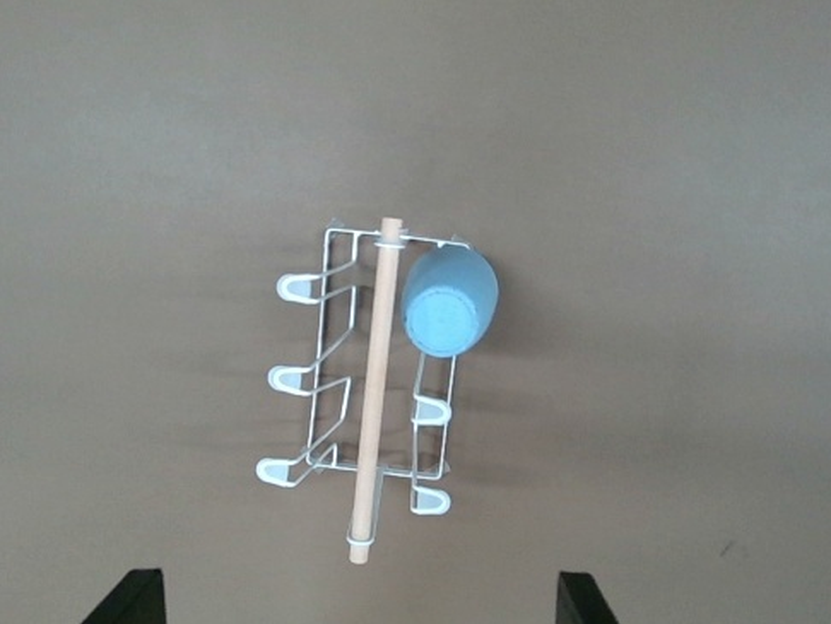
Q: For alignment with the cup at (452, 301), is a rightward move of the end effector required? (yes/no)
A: Yes
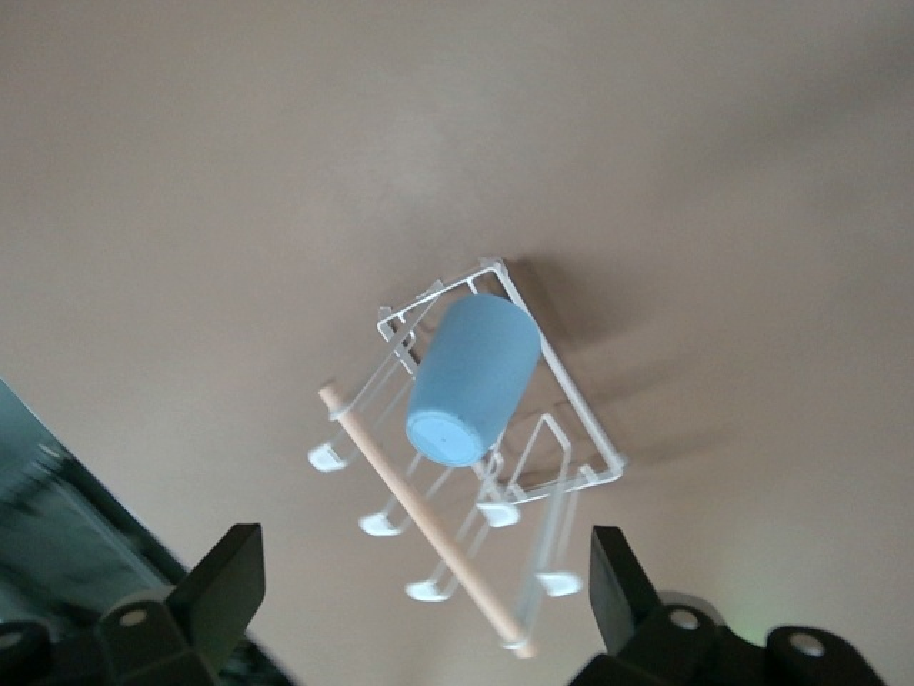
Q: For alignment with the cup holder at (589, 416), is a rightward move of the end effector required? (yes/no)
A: Yes
